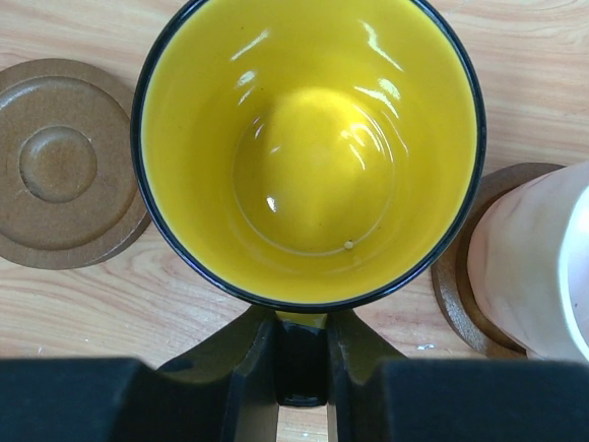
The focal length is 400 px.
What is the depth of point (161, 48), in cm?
10.0
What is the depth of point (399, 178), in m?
0.141
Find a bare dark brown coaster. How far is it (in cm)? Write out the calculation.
Position in the image: (61, 163)
Edge pixels: (74, 61), (74, 267)
Size in the image = 267 − 61 = 206 px
Real size ≈ 10.7 cm
Distance from the camera = focal length × real size ÷ size in the image = 400 × 10.7 ÷ 206 = 20.8 cm
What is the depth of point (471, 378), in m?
0.033
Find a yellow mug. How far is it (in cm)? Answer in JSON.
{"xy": [310, 153], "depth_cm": 14.8}
